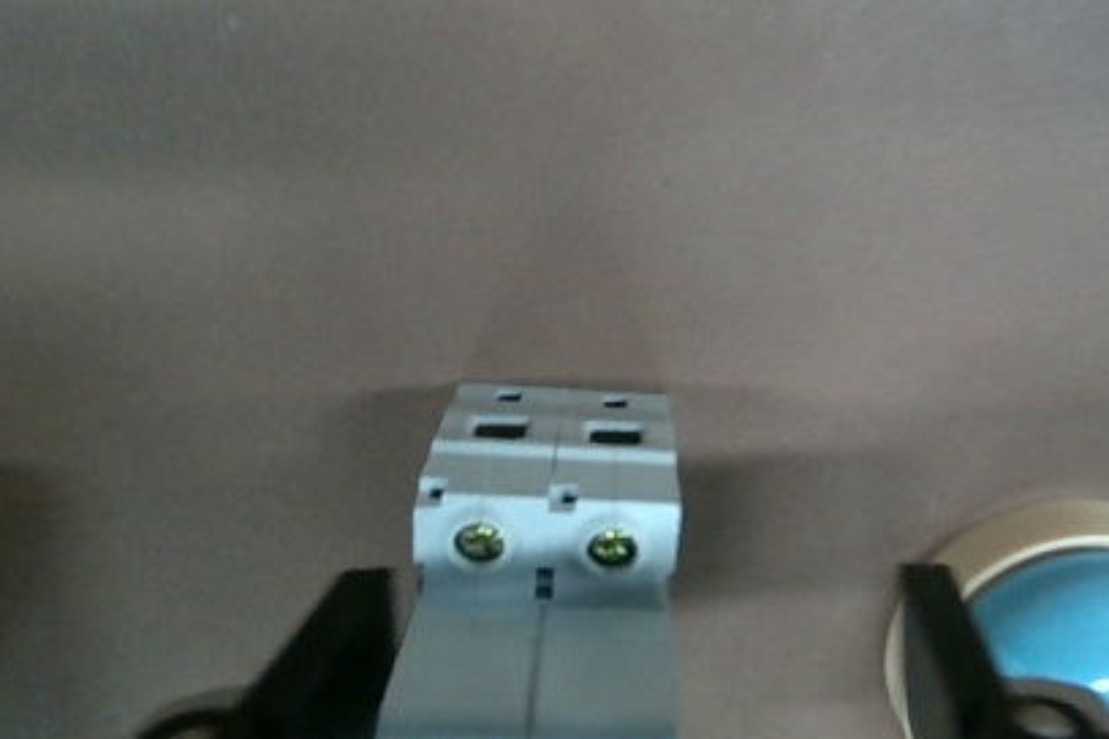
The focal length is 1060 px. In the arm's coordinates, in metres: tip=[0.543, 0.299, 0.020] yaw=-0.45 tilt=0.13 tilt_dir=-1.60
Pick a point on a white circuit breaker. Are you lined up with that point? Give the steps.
White circuit breaker: pixel (536, 653)
Going straight down, the gripper lands at: (646, 601)
Offset right in the image ≈ -0.014 m
Offset up in the image ≈ 0.011 m (measured in the arm's xy plane; from this camera angle, the point appears below the landing spot)
Image right, in the arm's axes = (cos(yaw), sin(yaw)) = (cos(-0.45), sin(-0.45)) = (0.900, -0.435)
Image up, in the arm's axes = (-sin(yaw), cos(yaw)) = (0.435, 0.900)
Move = offset right · image right + offset up · image up = -0.014 · (0.900, -0.435) + 0.011 · (0.435, 0.900) = (-0.008, 0.016) m
Target = tip + move = (0.543, 0.299) + (-0.008, 0.016) = (0.535, 0.315) m
Length of the move = √((-0.008)² + 0.016²) = 0.018 m
Lined up (within 0.02 m)? 0.018 < 0.02, so yes
